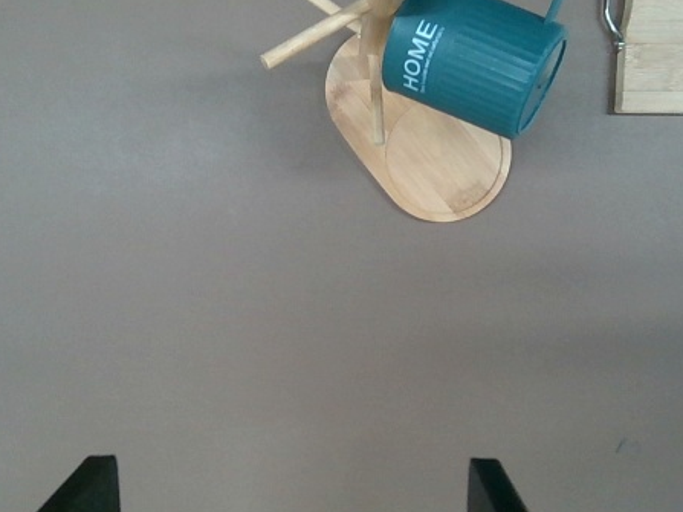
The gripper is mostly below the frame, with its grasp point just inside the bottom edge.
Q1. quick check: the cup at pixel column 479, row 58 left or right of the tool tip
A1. Pretty sure it's right.

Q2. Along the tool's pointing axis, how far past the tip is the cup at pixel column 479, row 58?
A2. Looks like 21.2 cm.

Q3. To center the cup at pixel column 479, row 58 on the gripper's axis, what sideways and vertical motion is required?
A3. Move 10.1 cm to the right and 17.3 cm up.

